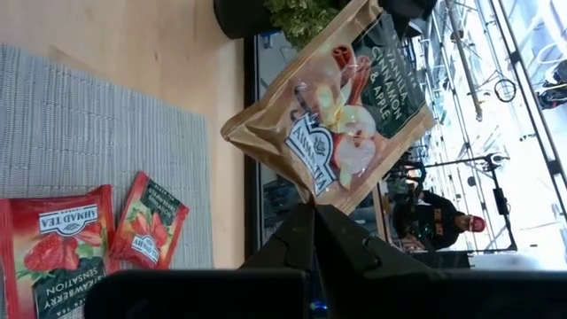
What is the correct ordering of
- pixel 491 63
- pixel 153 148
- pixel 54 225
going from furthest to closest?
pixel 491 63
pixel 153 148
pixel 54 225

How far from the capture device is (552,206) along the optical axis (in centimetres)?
288.9

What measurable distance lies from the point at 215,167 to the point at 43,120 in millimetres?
184

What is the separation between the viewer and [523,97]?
3.12 meters

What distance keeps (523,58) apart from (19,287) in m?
4.33

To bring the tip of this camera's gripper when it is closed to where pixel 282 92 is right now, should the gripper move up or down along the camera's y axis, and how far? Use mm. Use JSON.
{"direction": "up", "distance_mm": 44}

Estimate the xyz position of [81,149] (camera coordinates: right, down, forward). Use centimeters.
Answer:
(-14.5, -0.9, 20.2)

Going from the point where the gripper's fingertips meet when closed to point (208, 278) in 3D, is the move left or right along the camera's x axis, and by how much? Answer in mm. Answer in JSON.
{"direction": "left", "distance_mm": 20}

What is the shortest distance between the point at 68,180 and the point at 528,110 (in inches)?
158.19

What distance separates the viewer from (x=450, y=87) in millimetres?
3855

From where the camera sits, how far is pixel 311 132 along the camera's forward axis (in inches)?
4.24

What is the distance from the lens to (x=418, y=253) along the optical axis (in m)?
2.58

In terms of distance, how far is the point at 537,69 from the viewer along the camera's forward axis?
120.72 inches

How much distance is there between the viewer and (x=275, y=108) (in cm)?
10.3

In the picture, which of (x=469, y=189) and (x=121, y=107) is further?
(x=469, y=189)

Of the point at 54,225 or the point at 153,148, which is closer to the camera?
the point at 54,225

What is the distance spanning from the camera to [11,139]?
0.545 ft

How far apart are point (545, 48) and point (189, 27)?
13.251ft

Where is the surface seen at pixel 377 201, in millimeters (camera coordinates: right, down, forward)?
(794, 340, 2448)

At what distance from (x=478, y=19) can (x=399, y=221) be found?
3.10 metres

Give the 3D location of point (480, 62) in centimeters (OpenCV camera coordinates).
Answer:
(251.5, -127.7, 364.7)

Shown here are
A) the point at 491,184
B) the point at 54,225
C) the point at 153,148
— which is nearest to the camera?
the point at 54,225

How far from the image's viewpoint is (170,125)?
28.8 cm

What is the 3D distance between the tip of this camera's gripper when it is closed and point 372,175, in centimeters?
3.1

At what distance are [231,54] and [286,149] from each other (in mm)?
374

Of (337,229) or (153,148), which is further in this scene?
(153,148)

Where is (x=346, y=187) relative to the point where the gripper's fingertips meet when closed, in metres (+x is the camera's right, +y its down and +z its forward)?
(0.014, -0.008, 0.006)
